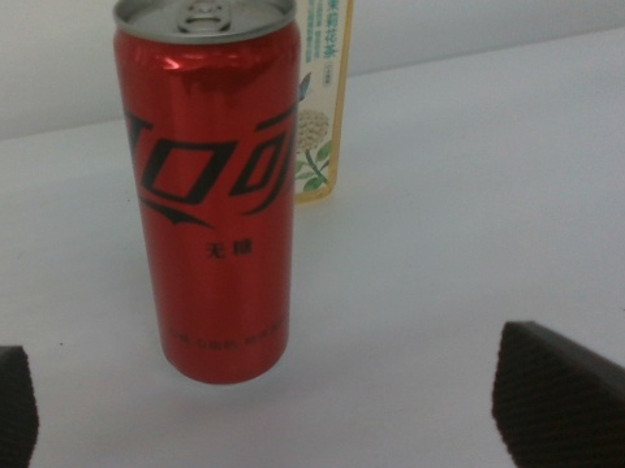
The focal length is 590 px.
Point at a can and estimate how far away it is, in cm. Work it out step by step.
Pixel: (208, 195)
Endpoints: (138, 195), (293, 182)
Size in pixels = √((293 − 138)² + (195 − 182)²) = 156 px
Real size ≈ 5.4 cm
Distance from the camera = focal length × real size / size in pixels = 590 × 5.4 / 156 = 20.4 cm
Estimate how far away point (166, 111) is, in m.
0.175
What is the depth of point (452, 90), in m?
0.491
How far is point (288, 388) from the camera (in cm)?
25.8
